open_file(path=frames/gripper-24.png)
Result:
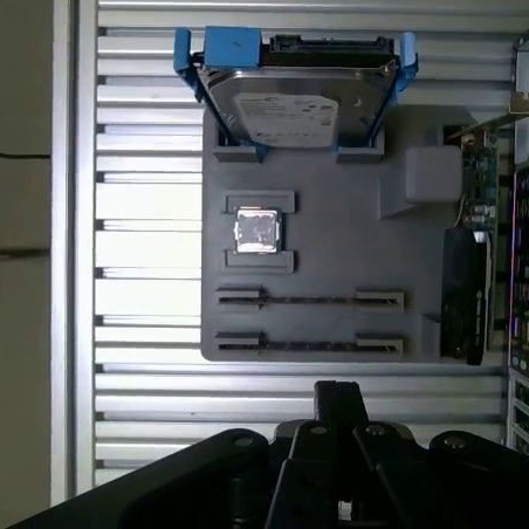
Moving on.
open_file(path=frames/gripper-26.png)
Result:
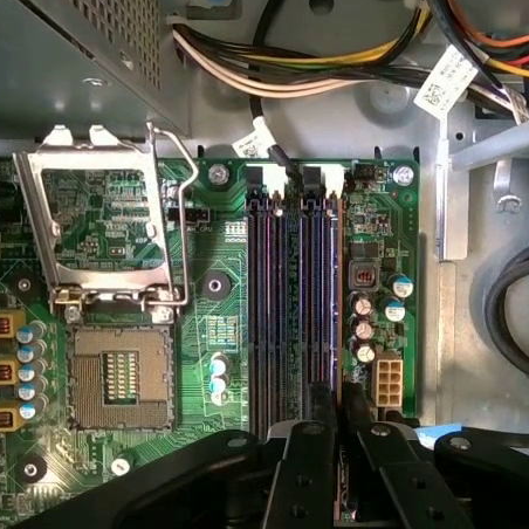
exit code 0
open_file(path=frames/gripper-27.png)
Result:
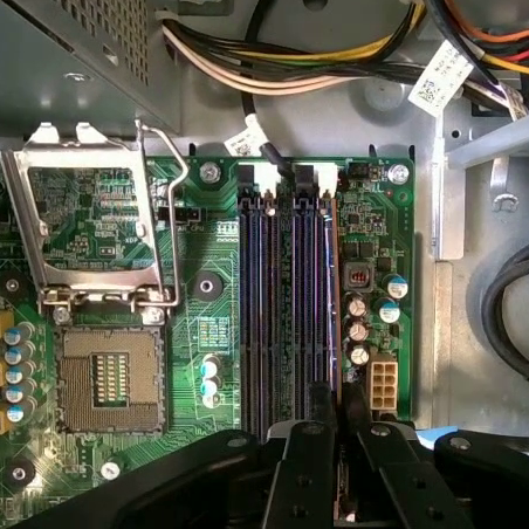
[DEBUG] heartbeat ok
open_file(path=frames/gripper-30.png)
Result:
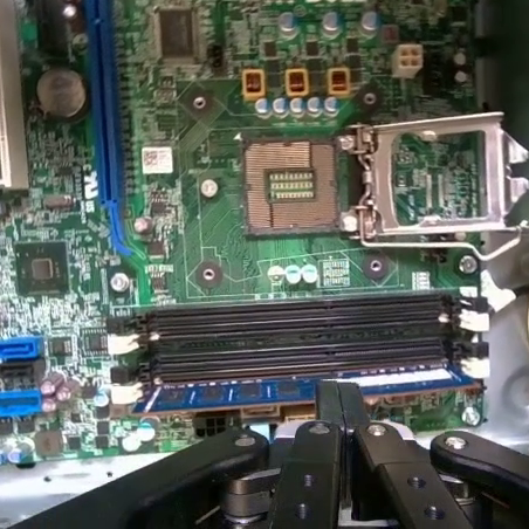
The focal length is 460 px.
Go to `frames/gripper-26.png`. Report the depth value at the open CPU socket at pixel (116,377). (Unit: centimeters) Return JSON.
{"value_cm": 18.2}
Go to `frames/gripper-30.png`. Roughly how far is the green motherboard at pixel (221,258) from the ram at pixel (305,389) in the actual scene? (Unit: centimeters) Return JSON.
{"value_cm": 6.7}
